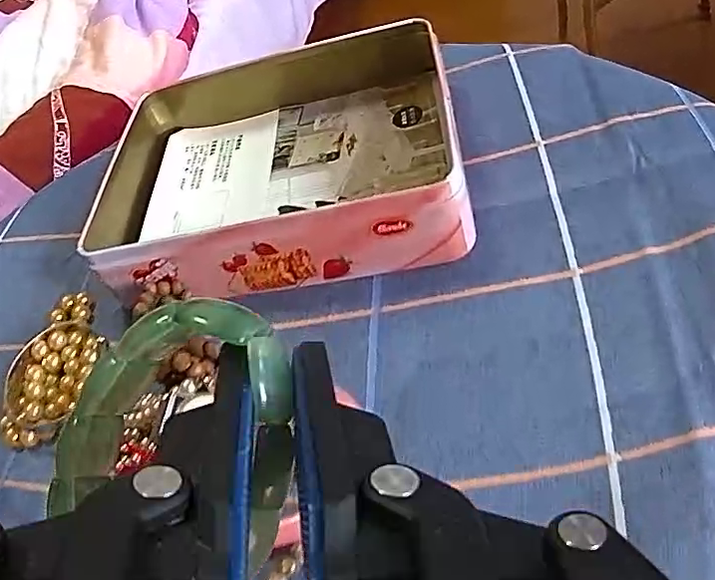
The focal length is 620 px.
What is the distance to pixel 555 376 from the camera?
9.12 inches

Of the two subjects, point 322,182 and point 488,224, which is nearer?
point 488,224

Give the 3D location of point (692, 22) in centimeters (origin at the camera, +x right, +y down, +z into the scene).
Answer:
(91.1, -65.1, 132.8)

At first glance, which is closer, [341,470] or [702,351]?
[341,470]

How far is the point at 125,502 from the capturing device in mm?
70

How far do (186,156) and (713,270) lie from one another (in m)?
0.323

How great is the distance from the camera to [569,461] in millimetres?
207

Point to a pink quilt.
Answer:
(21, 95)

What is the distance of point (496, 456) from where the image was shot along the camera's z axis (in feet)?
0.714

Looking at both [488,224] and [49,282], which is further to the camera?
[49,282]

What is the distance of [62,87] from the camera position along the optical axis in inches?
28.44

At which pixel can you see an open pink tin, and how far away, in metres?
(290, 154), 0.365 metres

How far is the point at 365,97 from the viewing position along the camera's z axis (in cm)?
37.7

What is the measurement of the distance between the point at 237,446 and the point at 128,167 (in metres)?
0.312

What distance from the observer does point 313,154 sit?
1.177 feet

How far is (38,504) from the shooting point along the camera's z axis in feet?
0.815

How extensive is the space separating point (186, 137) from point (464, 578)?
38.9cm

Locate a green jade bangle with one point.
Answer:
[161, 364]

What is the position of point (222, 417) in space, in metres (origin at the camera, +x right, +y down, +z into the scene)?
(-0.020, 0.020, 0.092)

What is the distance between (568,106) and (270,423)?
0.925ft
